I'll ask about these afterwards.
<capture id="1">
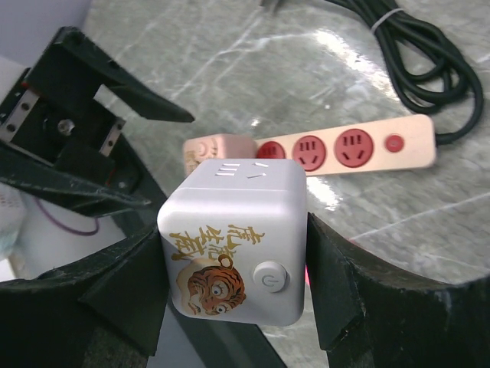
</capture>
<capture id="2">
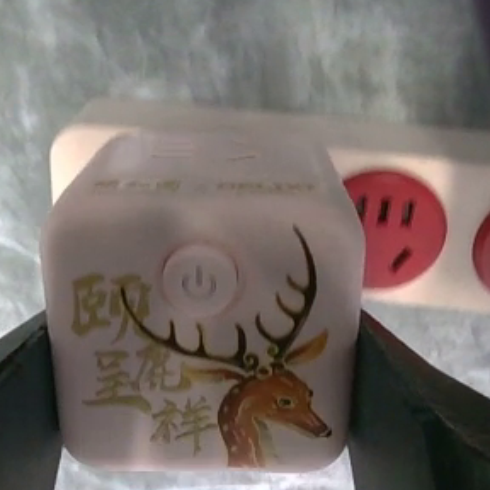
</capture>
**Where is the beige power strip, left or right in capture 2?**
right

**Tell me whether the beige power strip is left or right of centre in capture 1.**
right

